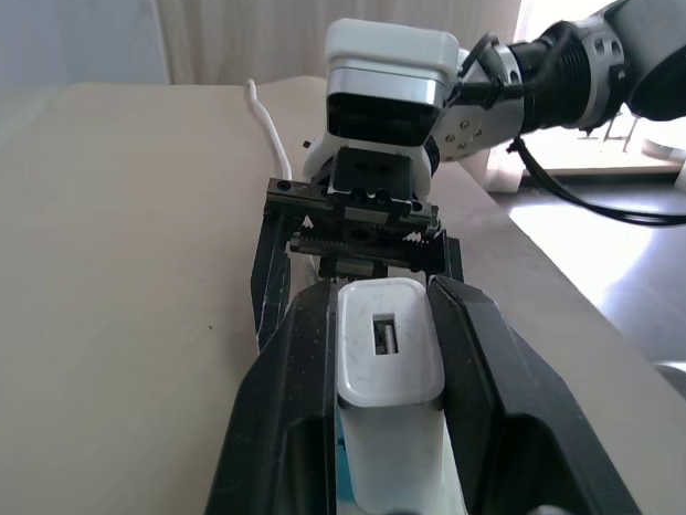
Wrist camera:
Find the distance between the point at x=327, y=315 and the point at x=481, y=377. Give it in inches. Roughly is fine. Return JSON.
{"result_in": 1}
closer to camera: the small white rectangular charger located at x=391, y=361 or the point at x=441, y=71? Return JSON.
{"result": "small white rectangular charger located at x=391, y=361"}
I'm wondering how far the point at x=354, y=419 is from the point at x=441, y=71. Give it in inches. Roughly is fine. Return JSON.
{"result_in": 5}
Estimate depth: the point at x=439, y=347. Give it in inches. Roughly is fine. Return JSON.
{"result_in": 3}
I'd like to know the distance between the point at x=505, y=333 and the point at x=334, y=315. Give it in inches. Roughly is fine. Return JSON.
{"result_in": 1}
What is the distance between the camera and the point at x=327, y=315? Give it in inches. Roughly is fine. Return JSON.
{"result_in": 3}
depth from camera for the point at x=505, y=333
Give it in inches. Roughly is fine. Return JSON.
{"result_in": 3}
